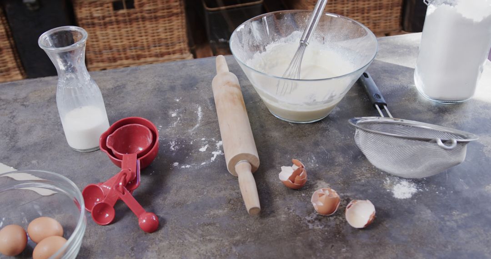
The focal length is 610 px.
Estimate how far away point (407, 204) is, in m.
0.943
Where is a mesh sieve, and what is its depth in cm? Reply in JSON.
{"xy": [406, 141], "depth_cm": 92.1}
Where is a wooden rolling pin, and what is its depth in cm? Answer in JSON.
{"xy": [237, 134], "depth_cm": 100.0}
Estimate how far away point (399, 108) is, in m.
1.132
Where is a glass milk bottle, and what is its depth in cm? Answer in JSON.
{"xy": [75, 87], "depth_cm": 103.9}
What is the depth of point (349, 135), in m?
1.078
